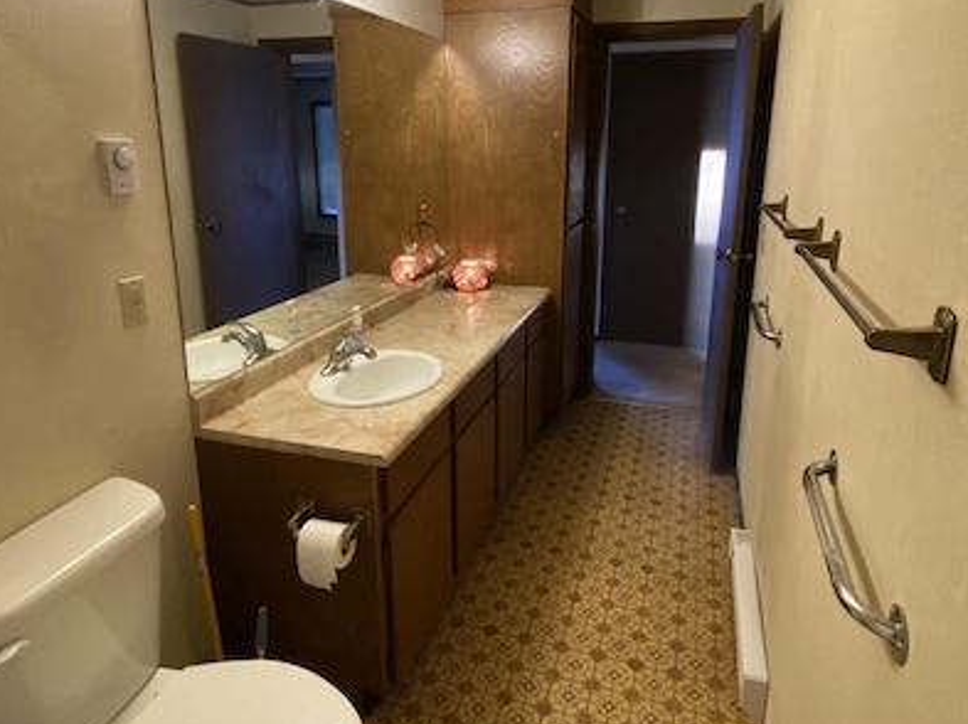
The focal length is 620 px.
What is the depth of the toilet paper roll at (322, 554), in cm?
140.6
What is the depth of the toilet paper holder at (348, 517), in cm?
149.2
